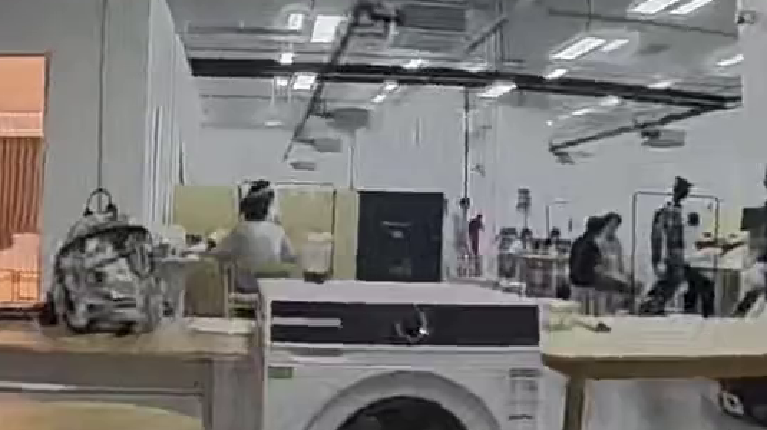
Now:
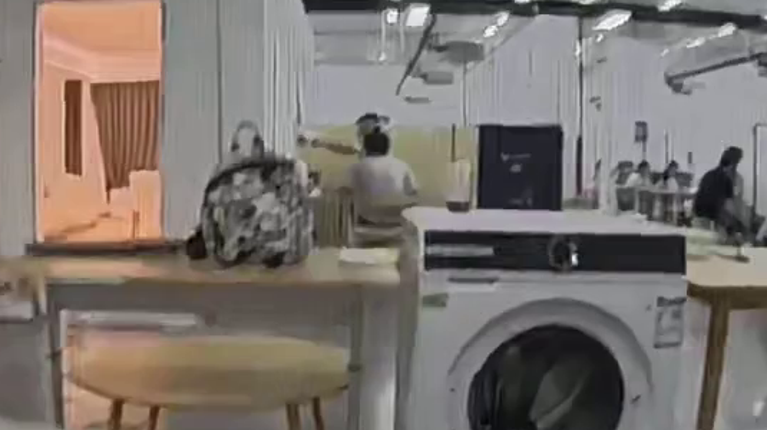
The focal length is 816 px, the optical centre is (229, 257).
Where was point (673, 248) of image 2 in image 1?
[526, 319]
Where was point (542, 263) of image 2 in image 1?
[390, 334]
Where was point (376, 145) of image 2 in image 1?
[253, 210]
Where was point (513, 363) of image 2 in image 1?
out of view
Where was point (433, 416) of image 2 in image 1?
out of view
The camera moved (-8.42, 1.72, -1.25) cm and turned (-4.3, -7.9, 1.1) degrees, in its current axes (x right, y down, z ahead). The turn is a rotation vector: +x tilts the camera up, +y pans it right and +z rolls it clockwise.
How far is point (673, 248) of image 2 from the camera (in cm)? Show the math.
Match in image 1: (526, 319)
Lens distortion: too large to triangulate
Estimated depth ≈ 156.1 cm
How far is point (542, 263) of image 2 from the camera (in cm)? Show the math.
Match in image 1: (390, 334)
Lens distortion: too large to triangulate
Estimated depth ≈ 159.2 cm
